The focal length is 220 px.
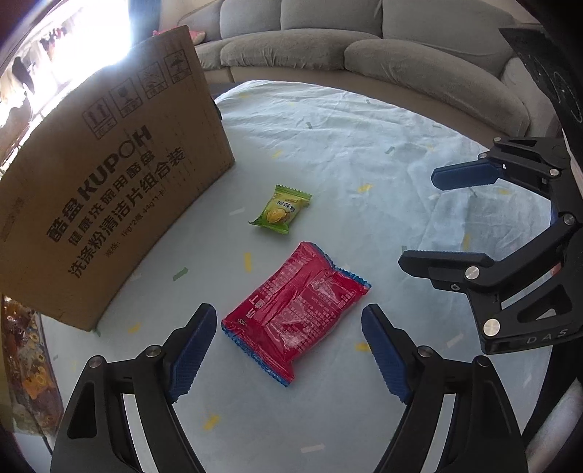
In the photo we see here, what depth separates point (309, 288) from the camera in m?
0.124

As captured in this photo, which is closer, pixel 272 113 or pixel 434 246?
pixel 434 246

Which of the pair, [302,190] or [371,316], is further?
[302,190]

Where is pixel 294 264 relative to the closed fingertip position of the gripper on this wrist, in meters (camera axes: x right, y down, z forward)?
(0.004, -0.025, 0.004)

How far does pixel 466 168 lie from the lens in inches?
4.39

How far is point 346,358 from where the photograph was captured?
0.115 meters

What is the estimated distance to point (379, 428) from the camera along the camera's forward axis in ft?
0.296

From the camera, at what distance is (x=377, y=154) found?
19.1 centimetres

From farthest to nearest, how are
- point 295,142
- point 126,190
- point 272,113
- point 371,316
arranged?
point 272,113 → point 295,142 → point 126,190 → point 371,316

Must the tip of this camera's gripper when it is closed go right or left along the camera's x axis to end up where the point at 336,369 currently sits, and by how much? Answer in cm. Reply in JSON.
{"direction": "right", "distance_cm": 2.8}

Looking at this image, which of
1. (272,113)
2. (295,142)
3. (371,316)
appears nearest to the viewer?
(371,316)

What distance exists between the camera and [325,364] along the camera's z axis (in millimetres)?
116

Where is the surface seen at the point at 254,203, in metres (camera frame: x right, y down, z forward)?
(-0.029, -0.036, 0.181)

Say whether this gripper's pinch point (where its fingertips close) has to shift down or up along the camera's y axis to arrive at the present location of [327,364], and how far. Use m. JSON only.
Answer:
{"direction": "down", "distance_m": 0.033}

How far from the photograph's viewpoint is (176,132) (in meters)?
0.136

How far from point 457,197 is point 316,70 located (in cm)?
84.1

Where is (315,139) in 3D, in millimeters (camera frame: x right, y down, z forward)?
(28, -113, 214)

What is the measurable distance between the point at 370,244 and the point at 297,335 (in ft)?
0.261

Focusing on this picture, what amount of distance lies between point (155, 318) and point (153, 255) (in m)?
0.058

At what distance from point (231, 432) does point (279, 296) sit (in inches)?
3.73

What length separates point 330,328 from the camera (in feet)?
0.383

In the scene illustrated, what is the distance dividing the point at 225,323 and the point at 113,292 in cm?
12.0

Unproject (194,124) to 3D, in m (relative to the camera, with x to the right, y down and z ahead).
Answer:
(-0.074, -0.097, 0.145)

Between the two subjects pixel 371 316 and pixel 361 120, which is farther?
pixel 361 120

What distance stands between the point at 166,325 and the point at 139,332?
2.9 cm

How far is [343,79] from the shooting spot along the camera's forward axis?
0.674 meters

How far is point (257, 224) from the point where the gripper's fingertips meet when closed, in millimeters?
61
